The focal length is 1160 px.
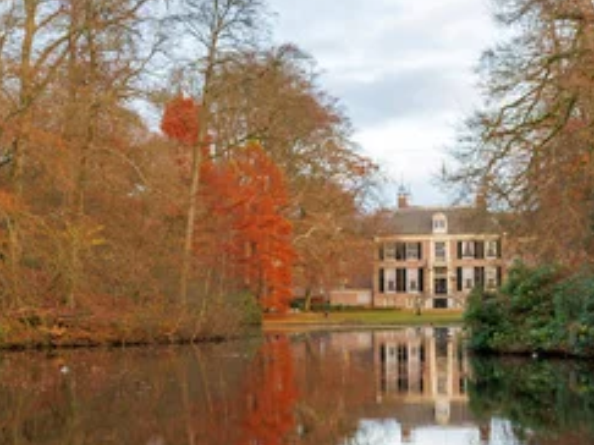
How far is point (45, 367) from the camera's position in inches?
1053

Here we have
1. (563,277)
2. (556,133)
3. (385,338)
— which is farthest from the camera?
(385,338)

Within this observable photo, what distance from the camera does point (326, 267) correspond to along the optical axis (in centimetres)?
5480

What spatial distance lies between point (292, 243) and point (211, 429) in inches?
1305

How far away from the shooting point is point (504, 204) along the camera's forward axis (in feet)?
93.6

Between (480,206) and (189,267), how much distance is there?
15.0 metres

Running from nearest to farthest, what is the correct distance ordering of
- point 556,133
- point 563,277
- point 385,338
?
point 556,133 < point 563,277 < point 385,338

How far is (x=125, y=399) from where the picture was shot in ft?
62.7

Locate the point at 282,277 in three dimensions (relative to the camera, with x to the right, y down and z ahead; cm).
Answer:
(-67, 244, 5140)

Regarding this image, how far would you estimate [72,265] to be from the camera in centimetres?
3349

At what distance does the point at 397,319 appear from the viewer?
65.4 metres

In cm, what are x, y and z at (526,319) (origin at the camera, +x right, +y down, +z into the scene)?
(608, 260, 3162)

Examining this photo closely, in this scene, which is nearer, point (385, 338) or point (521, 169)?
point (521, 169)

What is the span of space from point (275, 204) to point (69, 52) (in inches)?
569

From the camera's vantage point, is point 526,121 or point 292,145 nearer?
point 526,121

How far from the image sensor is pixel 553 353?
1226 inches

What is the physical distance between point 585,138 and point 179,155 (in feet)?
74.3

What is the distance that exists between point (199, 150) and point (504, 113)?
17.7m

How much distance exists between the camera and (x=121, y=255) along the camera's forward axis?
117 ft

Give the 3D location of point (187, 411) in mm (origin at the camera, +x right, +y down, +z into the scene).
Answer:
(-1651, 2850, 17280)

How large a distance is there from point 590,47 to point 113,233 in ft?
57.4

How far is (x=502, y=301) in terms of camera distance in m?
32.5

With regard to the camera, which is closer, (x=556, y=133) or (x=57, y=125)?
(x=556, y=133)
